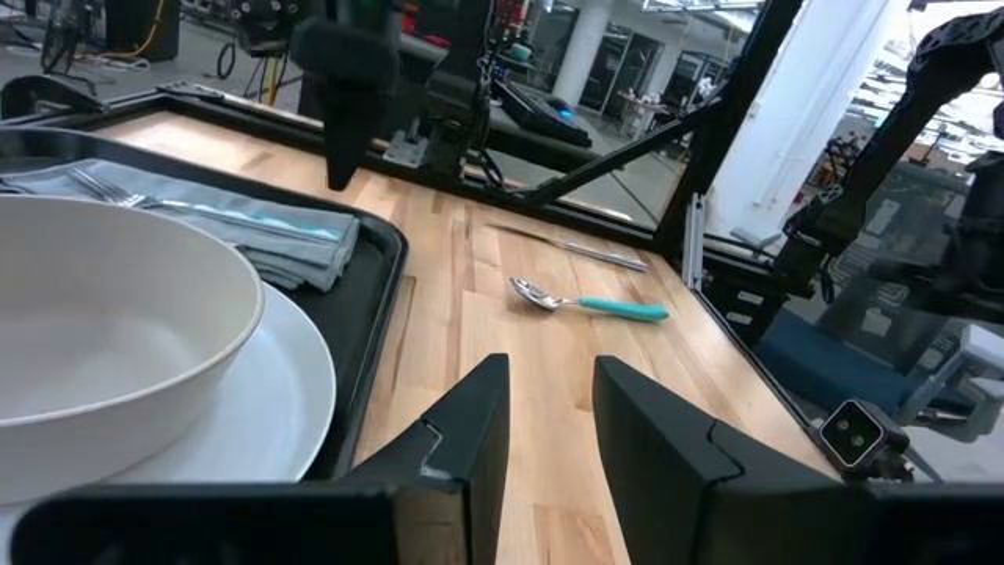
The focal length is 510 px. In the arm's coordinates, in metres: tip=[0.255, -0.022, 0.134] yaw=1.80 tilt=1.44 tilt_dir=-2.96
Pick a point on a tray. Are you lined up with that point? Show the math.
Tray: at (369, 314)
Spot straight below the gripper: below the image
Offset right in the image ~ -0.068 m
Offset up in the image ~ 0.245 m
Image right, in the arm's axes = (cos(yaw), sin(yaw)) = (cos(1.80), sin(1.80)) = (-0.227, 0.974)
Image up, in the arm's axes = (-sin(yaw), cos(yaw)) = (-0.974, -0.227)
Move = offset right * image right + offset up * image up = -0.068 * (-0.227, 0.974) + 0.245 * (-0.974, -0.227) = (-0.223, -0.122) m
Goal = tip + move = (0.255, -0.022) + (-0.223, -0.122) = (0.032, -0.144) m
Distance to move = sqrt((-0.223)**2 + (-0.122)**2) = 0.254 m
Lined up (within 0.02 m)? 0.254 >= 0.02, so no
